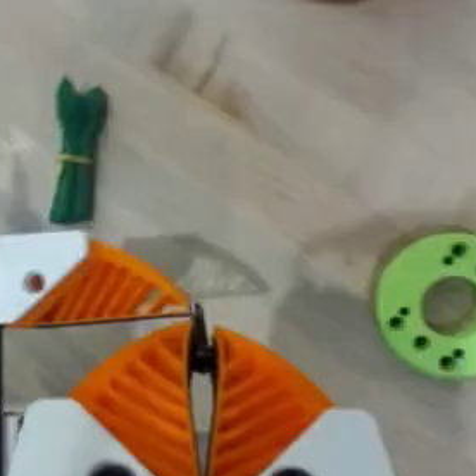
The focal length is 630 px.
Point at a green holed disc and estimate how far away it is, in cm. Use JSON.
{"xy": [461, 352], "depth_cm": 38.4}
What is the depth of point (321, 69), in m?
0.407
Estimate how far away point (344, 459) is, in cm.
12.1
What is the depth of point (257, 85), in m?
0.419
